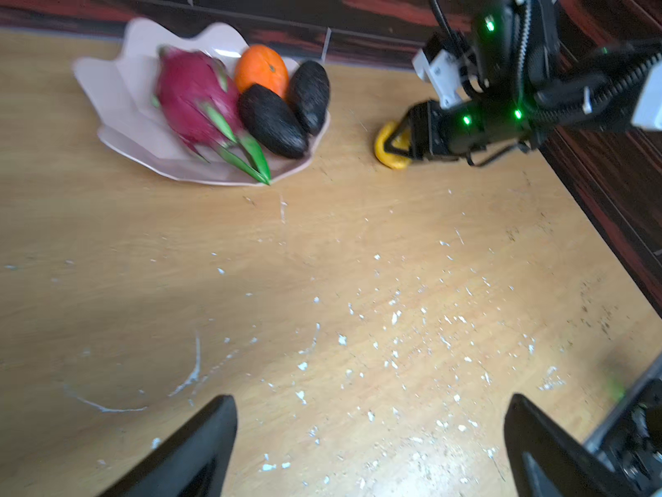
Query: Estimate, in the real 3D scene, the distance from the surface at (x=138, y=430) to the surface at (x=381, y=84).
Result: approx. 627 millimeters
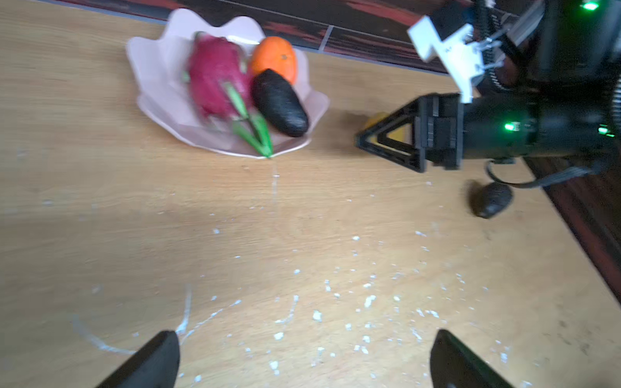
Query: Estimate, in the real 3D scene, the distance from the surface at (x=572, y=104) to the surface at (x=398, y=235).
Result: approx. 242 millimeters
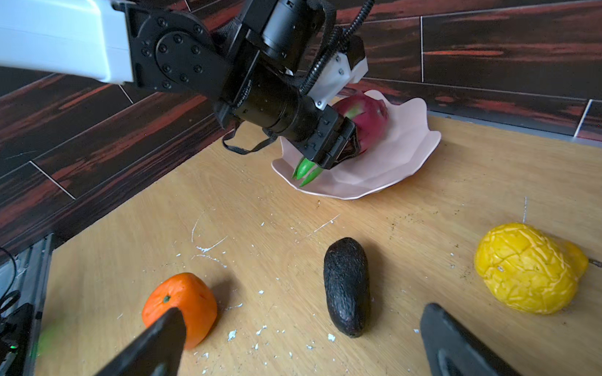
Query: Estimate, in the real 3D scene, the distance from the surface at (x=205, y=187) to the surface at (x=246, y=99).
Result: approx. 335 millimeters
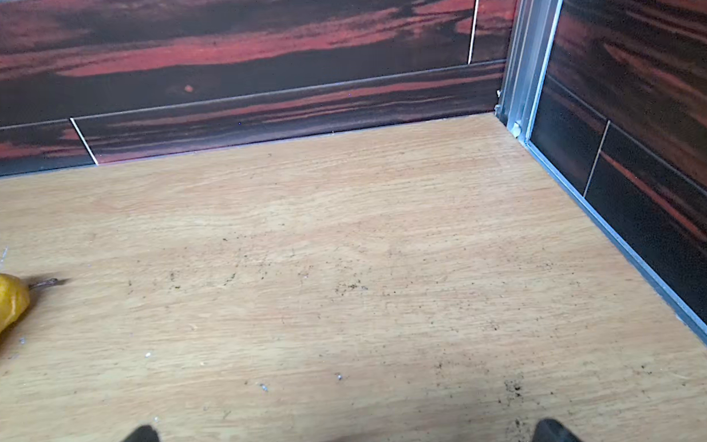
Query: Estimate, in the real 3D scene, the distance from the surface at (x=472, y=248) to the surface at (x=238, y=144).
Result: approx. 304 millimeters
